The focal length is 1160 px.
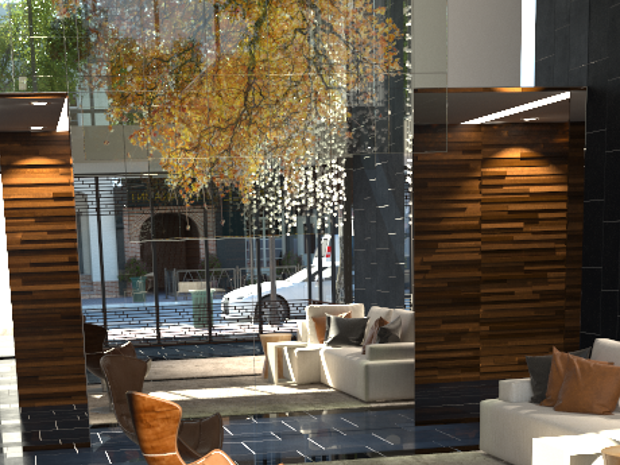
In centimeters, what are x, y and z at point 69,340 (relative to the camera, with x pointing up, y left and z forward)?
(-111, 254, 1225)

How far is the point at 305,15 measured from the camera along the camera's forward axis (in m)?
8.94

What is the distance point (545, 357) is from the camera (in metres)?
8.33

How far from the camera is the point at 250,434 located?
31.9 feet

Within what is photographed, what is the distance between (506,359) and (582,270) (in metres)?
3.16

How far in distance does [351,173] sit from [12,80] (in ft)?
9.13

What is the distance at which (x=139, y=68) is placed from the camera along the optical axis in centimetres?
865

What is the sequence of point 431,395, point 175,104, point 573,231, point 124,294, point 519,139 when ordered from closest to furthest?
point 175,104 → point 124,294 → point 573,231 → point 431,395 → point 519,139

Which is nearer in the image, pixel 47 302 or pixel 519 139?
pixel 47 302

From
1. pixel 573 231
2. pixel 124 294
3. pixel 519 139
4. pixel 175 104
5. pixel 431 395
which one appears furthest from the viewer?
pixel 519 139

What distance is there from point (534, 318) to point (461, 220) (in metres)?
1.42

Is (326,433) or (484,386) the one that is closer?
(326,433)

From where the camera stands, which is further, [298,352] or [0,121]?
[0,121]

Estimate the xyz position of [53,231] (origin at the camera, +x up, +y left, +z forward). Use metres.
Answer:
(0.01, 2.66, 12.25)

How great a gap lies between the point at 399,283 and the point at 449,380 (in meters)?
3.50

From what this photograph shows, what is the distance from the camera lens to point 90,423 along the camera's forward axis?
9410 mm

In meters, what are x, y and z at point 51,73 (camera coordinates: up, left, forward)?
(1.08, 1.81, 8.50)

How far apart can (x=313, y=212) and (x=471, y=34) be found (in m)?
2.31

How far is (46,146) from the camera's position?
40.2 feet

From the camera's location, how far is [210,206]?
876cm

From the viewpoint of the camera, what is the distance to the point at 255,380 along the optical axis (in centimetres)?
975

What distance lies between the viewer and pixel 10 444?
9702 millimetres

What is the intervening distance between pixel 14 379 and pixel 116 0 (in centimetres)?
756
